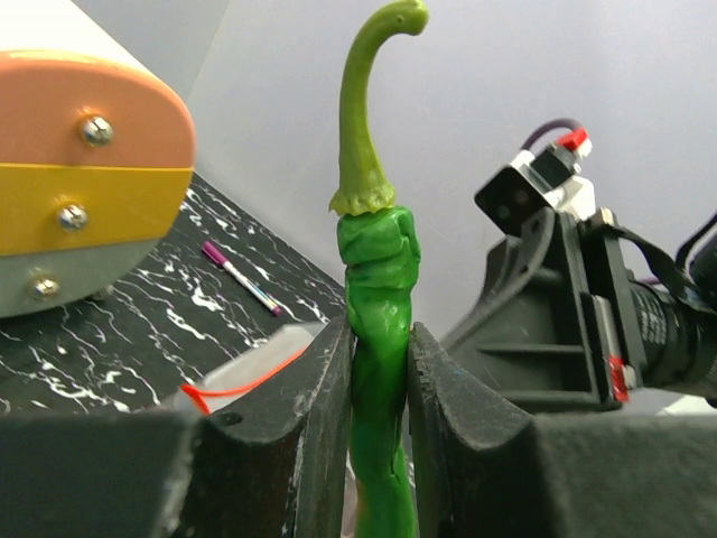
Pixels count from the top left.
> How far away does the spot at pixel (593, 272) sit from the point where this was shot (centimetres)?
The depth is 24 centimetres.
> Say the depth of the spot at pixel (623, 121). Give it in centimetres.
That's 62 centimetres.
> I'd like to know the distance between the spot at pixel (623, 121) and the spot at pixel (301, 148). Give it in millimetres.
Somewhere around 477 millimetres.
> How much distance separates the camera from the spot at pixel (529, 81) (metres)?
The spot at pixel (529, 81) sits about 0.65 metres away.
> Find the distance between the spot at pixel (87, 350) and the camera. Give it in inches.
18 inches from the camera.
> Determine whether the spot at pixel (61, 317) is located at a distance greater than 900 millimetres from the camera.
no
